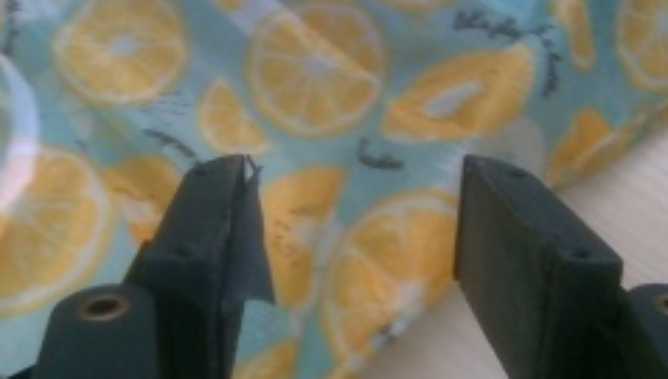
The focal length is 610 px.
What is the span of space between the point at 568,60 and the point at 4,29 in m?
0.207

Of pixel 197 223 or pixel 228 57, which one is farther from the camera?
pixel 228 57

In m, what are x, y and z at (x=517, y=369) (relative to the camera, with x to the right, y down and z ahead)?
(0.024, 0.024, 0.084)

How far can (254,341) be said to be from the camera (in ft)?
0.562

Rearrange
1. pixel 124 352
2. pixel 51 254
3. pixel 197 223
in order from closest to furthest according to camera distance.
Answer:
pixel 124 352
pixel 197 223
pixel 51 254

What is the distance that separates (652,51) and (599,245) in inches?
7.16

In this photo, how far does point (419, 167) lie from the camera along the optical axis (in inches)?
7.27

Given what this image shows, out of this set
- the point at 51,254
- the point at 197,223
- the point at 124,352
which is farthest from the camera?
the point at 51,254

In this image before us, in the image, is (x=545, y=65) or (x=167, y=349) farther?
(x=545, y=65)

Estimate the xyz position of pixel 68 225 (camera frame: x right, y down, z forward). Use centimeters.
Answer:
(-8.7, 1.2, 19.6)

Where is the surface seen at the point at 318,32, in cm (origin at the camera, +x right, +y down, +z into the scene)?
(-0.6, -5.5, 21.0)

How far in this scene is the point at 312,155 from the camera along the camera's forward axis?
0.199m

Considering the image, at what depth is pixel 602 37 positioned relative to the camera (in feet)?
0.697

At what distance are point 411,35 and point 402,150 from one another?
0.041m

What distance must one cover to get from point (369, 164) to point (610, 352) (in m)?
0.122

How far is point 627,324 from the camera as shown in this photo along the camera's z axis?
0.232ft

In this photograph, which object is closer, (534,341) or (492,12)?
(534,341)

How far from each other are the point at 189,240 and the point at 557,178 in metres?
0.162

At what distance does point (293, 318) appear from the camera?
0.177 metres

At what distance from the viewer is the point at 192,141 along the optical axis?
20.6 centimetres

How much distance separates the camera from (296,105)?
20.7 cm

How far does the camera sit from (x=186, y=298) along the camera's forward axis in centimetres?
7.3
